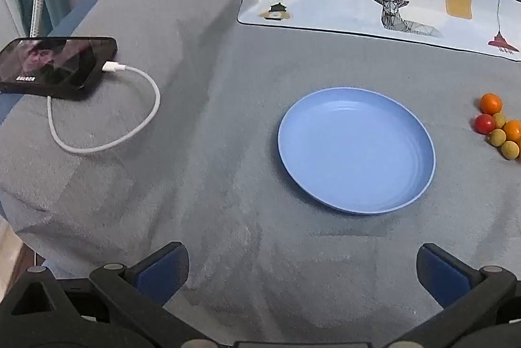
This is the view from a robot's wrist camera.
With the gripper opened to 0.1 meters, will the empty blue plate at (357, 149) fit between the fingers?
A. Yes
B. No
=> B
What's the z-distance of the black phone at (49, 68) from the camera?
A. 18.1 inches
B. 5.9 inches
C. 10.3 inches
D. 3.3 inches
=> C
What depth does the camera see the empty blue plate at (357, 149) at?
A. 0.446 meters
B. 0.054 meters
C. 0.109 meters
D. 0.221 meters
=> A
